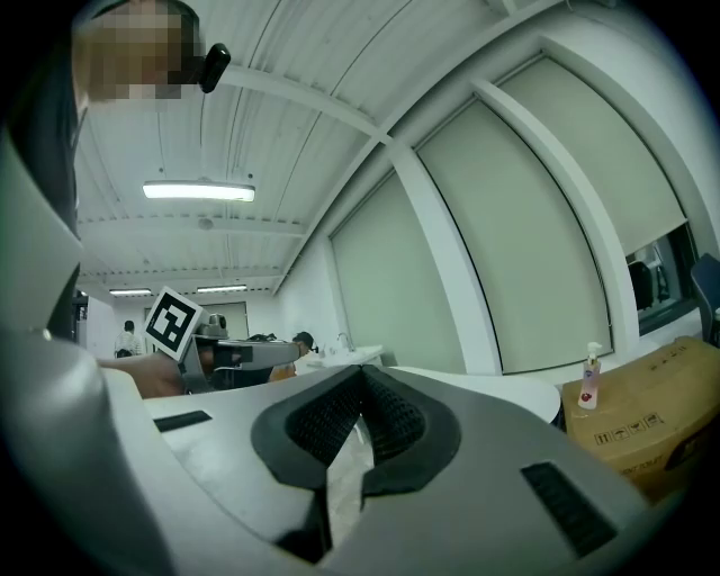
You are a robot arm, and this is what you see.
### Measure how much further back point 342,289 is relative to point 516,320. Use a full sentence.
Seen from the camera, point 342,289 lies further off than point 516,320 by about 158 cm.

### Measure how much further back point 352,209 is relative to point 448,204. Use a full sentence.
Seen from the camera, point 352,209 lies further off than point 448,204 by about 94 cm.

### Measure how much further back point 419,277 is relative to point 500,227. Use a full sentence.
Seen from the camera, point 419,277 lies further off than point 500,227 by about 55 cm.

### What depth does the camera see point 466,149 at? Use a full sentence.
Along the camera's viewing axis, point 466,149 is 103 cm out.

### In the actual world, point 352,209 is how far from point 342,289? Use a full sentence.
The distance from point 352,209 to point 342,289 is 114 cm.

